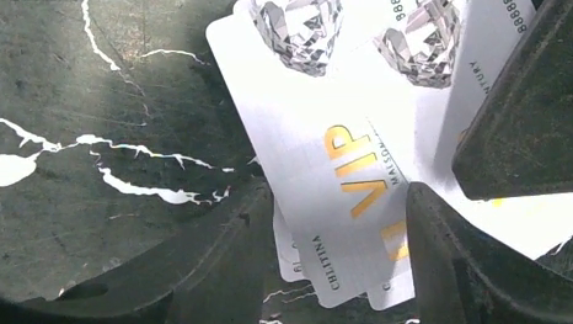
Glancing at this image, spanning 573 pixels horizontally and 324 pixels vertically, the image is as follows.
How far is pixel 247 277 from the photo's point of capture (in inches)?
4.55

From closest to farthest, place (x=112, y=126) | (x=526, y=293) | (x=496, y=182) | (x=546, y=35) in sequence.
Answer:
(x=526, y=293)
(x=546, y=35)
(x=496, y=182)
(x=112, y=126)

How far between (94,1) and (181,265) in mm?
83

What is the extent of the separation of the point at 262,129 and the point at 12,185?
6.8 centimetres

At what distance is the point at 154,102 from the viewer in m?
0.15

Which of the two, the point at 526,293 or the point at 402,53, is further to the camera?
the point at 402,53

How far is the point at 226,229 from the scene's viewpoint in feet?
0.35

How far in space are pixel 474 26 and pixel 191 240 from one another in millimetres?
91

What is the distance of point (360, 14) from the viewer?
133 millimetres

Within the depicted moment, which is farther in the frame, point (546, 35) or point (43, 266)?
point (43, 266)

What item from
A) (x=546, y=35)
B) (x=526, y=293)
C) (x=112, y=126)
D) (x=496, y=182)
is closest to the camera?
(x=526, y=293)

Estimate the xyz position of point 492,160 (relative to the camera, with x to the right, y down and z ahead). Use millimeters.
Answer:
(47, 0, 118)

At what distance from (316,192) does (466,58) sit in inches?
2.13

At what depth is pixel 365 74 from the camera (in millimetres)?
137

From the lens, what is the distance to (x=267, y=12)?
13.1cm

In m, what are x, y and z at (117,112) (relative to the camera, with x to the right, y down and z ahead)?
(-0.045, -0.013, 0.147)

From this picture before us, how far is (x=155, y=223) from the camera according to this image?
15.6 centimetres

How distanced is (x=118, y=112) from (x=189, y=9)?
34mm

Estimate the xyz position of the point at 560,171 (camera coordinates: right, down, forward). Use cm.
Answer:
(6.0, 0.2, 11.1)

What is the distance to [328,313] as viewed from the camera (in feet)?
0.56

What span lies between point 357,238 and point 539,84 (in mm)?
67

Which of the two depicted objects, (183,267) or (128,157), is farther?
(128,157)

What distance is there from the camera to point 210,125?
0.497ft
